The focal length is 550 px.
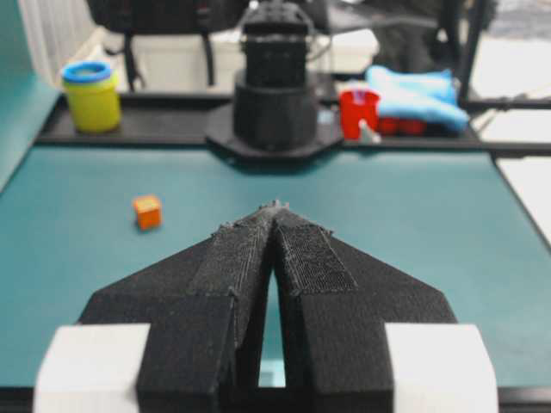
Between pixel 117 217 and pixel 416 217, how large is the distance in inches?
14.59

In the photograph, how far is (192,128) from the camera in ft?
2.882

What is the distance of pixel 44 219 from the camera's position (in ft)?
2.193

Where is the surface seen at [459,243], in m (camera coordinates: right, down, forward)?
(0.224, 0.046, 0.634)

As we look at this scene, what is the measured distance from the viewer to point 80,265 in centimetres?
58.9

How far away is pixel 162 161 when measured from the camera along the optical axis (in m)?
0.809

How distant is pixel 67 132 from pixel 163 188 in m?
0.241

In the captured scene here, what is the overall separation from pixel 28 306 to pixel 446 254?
44.4 centimetres

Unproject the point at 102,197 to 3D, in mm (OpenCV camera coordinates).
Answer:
(-214, -7, 717)

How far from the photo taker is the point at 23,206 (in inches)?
27.37

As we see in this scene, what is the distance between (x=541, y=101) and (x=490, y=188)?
0.332 m

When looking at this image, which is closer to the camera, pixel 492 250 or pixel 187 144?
pixel 492 250

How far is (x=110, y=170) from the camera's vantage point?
30.82 inches

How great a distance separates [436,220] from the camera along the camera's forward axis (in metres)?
0.675

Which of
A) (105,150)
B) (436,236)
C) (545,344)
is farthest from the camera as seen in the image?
(105,150)

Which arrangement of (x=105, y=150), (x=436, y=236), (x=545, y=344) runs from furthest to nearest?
(x=105, y=150) → (x=436, y=236) → (x=545, y=344)

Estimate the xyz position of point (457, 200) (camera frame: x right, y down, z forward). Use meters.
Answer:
(0.252, -0.004, 0.719)

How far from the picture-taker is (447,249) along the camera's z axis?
0.623m

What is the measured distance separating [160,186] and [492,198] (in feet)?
1.459

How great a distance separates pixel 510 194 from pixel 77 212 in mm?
566

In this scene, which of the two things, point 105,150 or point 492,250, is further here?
point 105,150

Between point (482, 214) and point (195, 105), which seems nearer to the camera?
point (482, 214)

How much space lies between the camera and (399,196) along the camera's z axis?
72.7 cm
